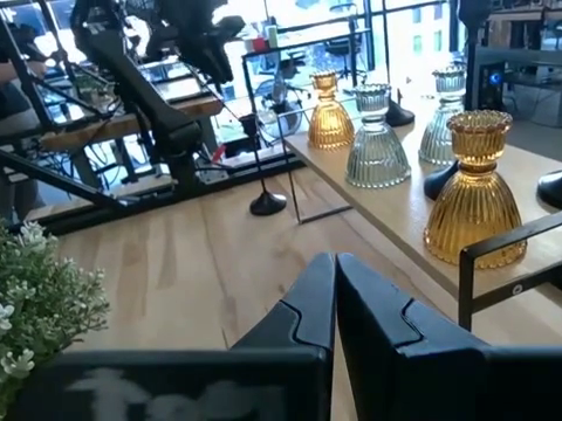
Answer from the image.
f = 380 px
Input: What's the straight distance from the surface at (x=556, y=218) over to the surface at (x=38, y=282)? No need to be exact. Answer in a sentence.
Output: The direct distance between the surface at (x=556, y=218) and the surface at (x=38, y=282) works out to 15 inches.
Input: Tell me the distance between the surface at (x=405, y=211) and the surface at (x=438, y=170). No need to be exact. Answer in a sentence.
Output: The estimated distance from the surface at (x=438, y=170) to the surface at (x=405, y=211) is 3 inches.
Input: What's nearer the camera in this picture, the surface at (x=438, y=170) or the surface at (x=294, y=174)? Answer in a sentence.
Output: Comparing how far the surface at (x=438, y=170) and the surface at (x=294, y=174) are from the camera, the nearer is the surface at (x=438, y=170).
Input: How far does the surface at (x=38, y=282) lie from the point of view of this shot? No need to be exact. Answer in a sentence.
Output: From where the picture was taken, the surface at (x=38, y=282) is about 12 inches away.
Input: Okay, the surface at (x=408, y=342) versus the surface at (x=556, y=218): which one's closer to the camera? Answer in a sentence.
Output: Comparing the surface at (x=408, y=342) and the surface at (x=556, y=218), the smaller distance from the camera belongs to the surface at (x=408, y=342).
